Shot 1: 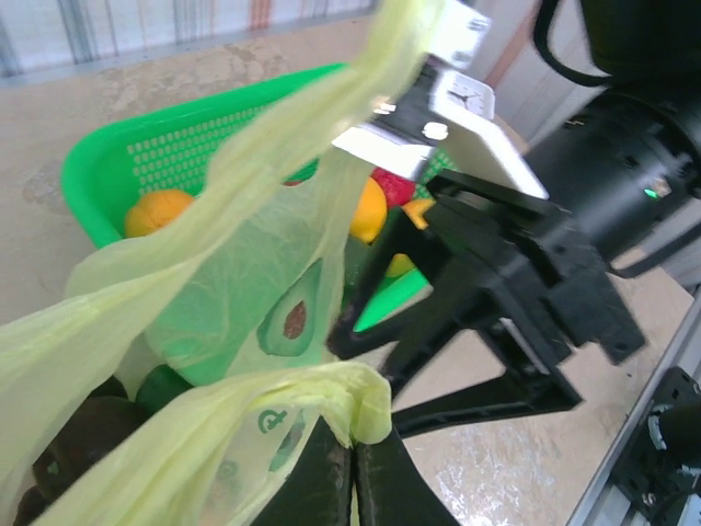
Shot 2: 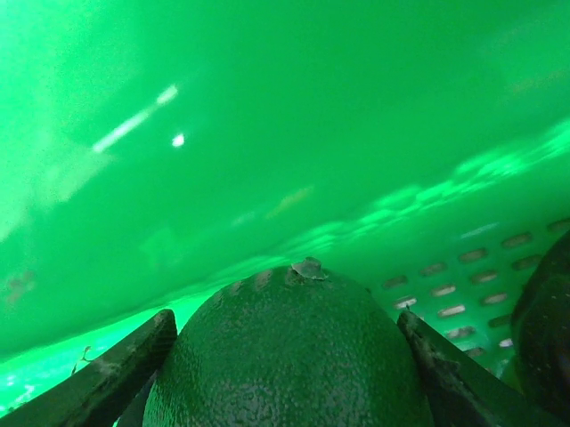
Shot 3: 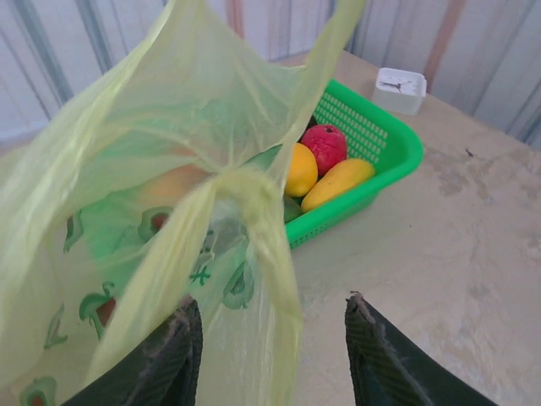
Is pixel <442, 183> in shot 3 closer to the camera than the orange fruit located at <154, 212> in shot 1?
No.
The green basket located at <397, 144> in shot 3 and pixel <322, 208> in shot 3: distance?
159 millimetres.
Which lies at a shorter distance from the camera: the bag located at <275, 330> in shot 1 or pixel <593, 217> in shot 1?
Pixel <593, 217> in shot 1.
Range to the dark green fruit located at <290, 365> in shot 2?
68 millimetres.
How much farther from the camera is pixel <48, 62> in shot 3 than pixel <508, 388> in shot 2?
468 millimetres.
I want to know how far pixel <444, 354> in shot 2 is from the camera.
71 millimetres.
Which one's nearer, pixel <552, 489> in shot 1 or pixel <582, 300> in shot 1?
Pixel <582, 300> in shot 1.
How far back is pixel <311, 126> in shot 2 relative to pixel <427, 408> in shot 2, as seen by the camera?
52 millimetres.
